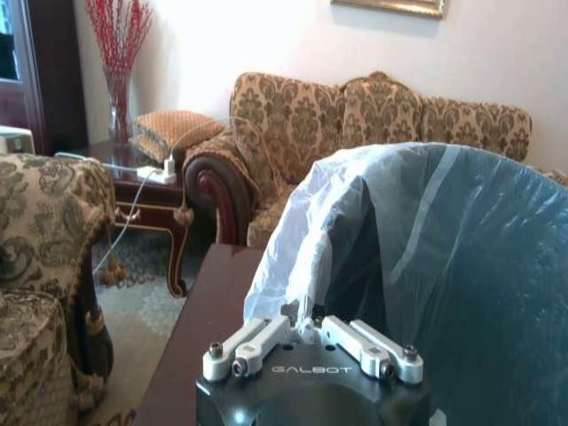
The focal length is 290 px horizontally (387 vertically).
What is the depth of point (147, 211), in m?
1.503
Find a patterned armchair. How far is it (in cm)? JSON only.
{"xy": [56, 201], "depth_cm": 85.8}
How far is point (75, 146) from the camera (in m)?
2.122
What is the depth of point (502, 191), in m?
0.239
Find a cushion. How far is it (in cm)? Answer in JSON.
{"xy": [495, 128], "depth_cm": 193.4}
